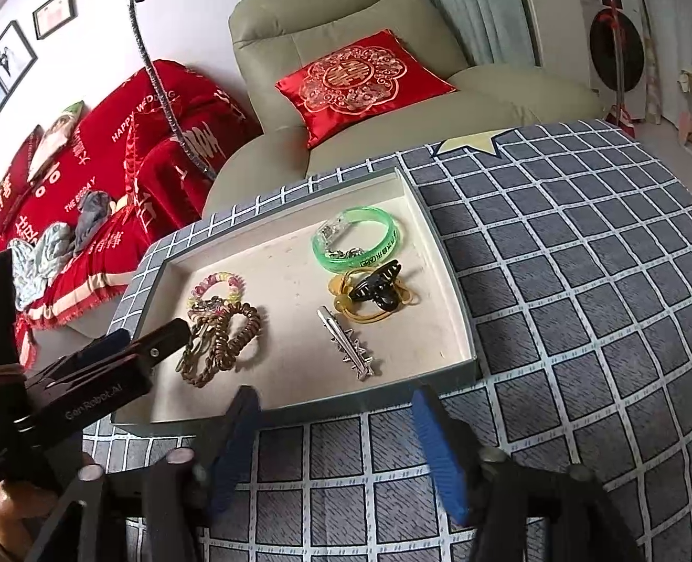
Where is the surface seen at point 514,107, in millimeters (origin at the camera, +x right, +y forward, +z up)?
(363, 555, 382)

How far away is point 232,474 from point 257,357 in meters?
0.170

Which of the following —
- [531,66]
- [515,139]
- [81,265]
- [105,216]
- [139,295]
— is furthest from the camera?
[105,216]

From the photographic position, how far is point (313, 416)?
184 millimetres

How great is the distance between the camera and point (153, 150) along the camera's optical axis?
0.775 m

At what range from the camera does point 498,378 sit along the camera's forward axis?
0.170m

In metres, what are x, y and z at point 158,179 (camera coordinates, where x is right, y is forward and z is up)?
(-0.505, 0.748, 0.290)

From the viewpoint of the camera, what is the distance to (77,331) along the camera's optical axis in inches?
43.16

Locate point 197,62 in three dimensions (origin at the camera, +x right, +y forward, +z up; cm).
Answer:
(-70.4, 119.6, 110.1)

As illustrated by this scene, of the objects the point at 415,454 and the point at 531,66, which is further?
the point at 531,66

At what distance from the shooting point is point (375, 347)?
0.695ft

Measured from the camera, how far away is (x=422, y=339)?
20.5cm

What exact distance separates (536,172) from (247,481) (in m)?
0.373

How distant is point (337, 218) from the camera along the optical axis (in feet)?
0.977

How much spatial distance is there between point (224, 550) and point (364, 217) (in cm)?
29.7

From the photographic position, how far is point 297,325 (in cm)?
24.7

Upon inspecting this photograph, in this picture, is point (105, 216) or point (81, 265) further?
point (105, 216)

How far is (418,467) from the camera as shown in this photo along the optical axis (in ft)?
0.500

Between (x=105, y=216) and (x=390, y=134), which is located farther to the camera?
(x=105, y=216)

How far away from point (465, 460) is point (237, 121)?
59.35 inches

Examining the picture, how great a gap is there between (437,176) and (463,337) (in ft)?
0.660

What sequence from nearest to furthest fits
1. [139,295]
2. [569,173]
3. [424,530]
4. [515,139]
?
[424,530] < [569,173] < [515,139] < [139,295]

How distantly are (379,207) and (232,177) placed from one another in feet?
1.656
